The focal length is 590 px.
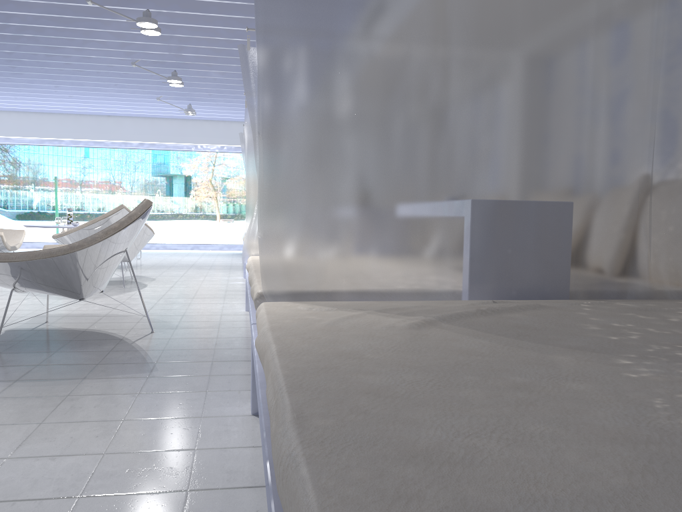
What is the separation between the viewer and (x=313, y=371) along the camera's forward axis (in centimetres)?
104

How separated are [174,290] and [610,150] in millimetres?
4005

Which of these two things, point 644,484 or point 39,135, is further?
point 39,135

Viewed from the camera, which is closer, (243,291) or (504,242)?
(504,242)

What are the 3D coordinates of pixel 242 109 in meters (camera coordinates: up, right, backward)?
(2.50, -1.68, -10.11)

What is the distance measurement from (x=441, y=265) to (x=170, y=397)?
1.10 m

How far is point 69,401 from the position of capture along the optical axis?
2112 mm

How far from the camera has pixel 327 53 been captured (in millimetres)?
2025

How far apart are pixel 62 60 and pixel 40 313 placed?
428 centimetres

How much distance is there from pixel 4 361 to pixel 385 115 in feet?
6.60

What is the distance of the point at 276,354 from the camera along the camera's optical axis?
3.86 feet

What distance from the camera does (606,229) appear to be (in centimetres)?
224

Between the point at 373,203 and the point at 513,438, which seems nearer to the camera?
the point at 513,438

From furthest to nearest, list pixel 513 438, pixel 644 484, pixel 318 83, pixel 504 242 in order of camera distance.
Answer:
pixel 504 242
pixel 318 83
pixel 513 438
pixel 644 484

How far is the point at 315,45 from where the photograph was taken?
2.01 m

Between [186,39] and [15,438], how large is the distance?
17.5 feet

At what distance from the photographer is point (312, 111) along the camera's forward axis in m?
2.03

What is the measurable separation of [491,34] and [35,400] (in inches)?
82.0

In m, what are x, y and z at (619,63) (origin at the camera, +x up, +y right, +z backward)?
(0.72, 1.04, -2.21)

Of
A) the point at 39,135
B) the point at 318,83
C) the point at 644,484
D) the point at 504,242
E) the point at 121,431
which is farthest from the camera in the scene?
the point at 39,135

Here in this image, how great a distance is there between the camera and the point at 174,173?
12.7 meters

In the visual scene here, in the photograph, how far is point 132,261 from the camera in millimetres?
8348

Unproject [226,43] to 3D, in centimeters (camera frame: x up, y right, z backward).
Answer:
(226, -122, -629)
